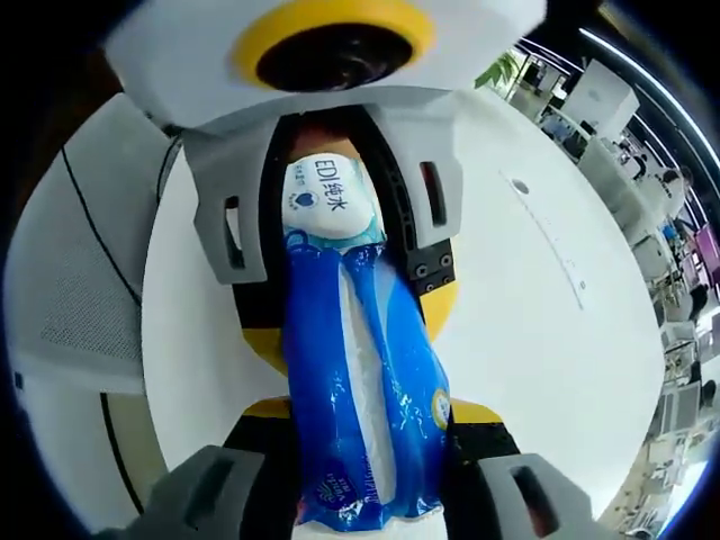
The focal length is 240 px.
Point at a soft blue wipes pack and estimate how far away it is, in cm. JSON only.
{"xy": [366, 376], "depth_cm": 7.9}
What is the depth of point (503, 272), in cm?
25.7
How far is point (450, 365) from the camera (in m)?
0.202
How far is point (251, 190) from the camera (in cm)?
6.8
